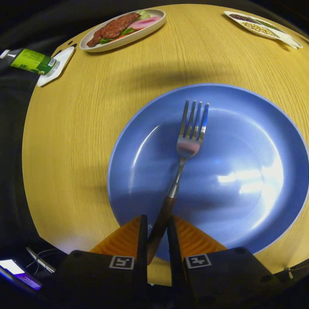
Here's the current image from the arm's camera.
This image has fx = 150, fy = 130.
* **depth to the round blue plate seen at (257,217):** 120 millimetres
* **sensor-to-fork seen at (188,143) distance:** 133 millimetres
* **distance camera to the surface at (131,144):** 160 millimetres
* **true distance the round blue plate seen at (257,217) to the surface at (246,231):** 22 millimetres
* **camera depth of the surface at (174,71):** 164 millimetres
